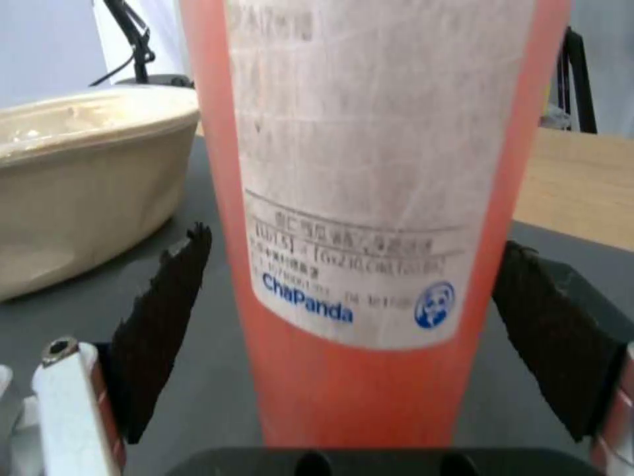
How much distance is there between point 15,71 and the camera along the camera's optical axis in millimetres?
876

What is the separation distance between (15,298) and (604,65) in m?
2.514

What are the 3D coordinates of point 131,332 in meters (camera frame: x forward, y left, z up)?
(0.074, 0.043, -0.017)

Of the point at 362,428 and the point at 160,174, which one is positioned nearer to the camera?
the point at 362,428

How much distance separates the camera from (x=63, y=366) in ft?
0.209

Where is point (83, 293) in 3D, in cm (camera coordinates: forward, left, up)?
(18.5, 13.6, -2.5)

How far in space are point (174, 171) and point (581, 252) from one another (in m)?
0.274

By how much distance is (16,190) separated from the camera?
153 mm

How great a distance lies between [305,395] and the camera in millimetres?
66

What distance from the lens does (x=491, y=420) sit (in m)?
0.122

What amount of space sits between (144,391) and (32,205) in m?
0.137

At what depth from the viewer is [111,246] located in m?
0.203

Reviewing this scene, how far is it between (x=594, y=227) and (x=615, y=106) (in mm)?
2227

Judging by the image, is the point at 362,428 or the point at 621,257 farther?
the point at 621,257

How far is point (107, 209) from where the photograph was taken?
0.623 feet

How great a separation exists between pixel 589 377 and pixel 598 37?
2419 mm

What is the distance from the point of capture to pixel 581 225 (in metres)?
0.238

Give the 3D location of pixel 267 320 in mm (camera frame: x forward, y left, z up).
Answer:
(63, 10, -12)

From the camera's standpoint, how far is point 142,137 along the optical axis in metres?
0.180

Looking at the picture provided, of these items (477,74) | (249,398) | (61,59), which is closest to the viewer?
(477,74)

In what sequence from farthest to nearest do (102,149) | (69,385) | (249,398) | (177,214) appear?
(177,214) → (102,149) → (249,398) → (69,385)

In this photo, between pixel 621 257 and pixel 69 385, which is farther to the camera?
pixel 621 257
